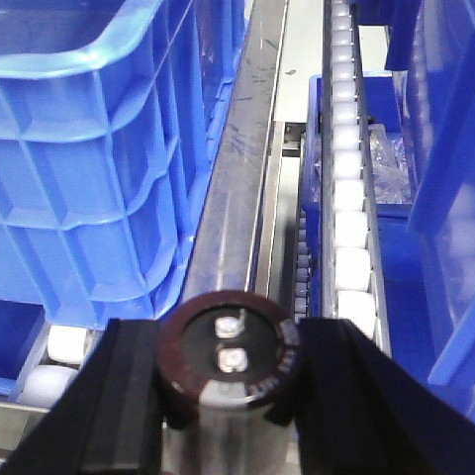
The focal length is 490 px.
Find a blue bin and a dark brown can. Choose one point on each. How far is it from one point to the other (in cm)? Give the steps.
Blue bin: pixel (60, 147), depth ≈ 19.1 cm
Dark brown can: pixel (231, 355), depth ≈ 9.4 cm
Offset across the image ≈ 8.4 cm
Depth offset = 19.1 - 9.4 = 9.7 cm
Total distance = √(offset across the image² + depth offset²) = √(8.4² + 9.7²) = 12.8 cm
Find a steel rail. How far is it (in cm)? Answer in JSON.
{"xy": [235, 187], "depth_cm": 33.9}
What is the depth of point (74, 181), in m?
0.205
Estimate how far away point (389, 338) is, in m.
0.285
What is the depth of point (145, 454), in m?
0.075
